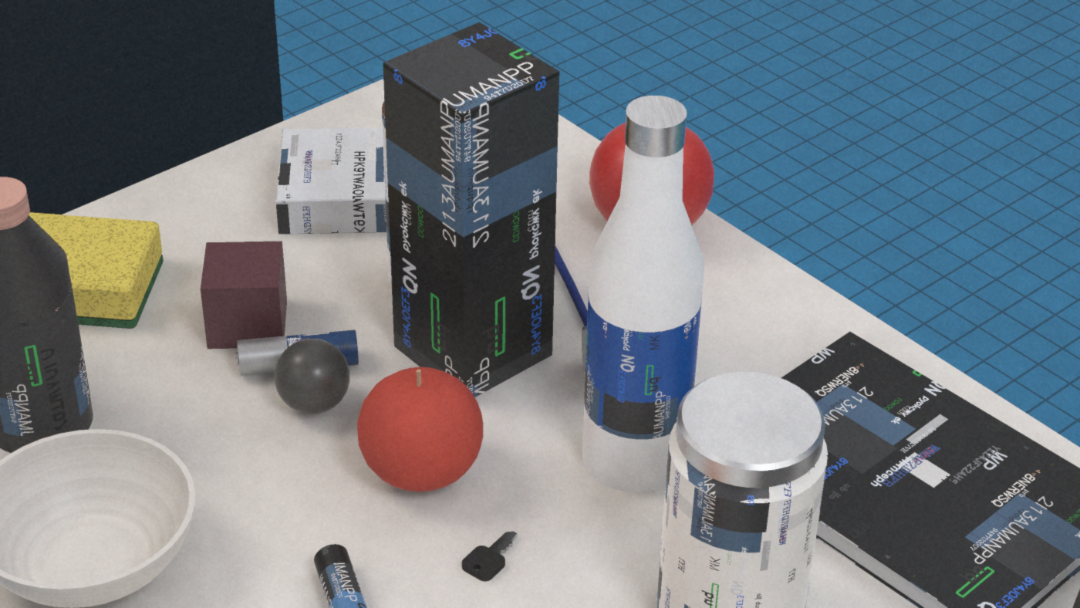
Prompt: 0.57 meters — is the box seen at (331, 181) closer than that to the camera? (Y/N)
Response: N

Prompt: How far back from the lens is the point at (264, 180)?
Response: 1.33 meters

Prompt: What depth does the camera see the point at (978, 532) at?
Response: 1.05 meters

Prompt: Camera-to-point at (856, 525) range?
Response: 1.06 meters

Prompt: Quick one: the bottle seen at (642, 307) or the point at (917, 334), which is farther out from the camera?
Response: the point at (917, 334)

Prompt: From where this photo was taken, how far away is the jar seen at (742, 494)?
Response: 0.92 meters

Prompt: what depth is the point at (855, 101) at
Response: 2.67 meters

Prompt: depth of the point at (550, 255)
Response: 1.14 meters

